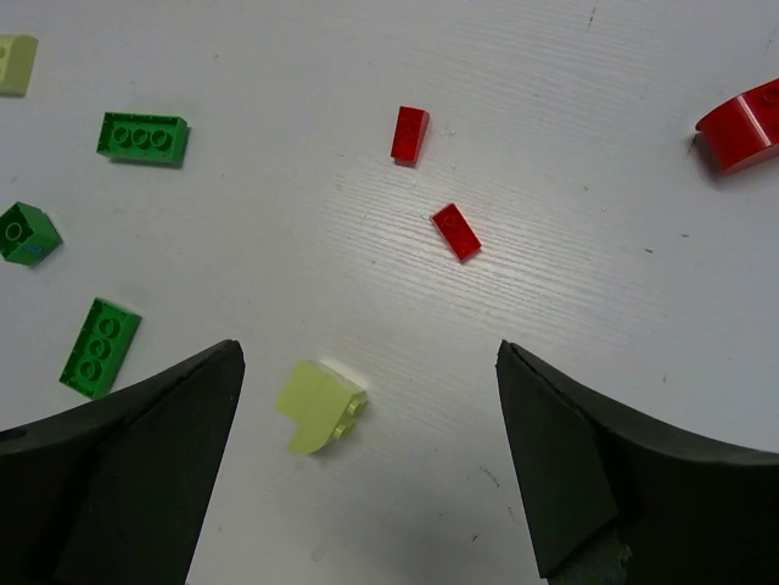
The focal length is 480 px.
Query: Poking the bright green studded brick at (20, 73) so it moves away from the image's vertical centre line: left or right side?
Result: right
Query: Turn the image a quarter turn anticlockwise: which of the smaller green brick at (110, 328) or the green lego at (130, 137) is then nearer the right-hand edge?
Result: the smaller green brick
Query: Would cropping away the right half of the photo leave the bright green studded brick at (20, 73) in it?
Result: yes
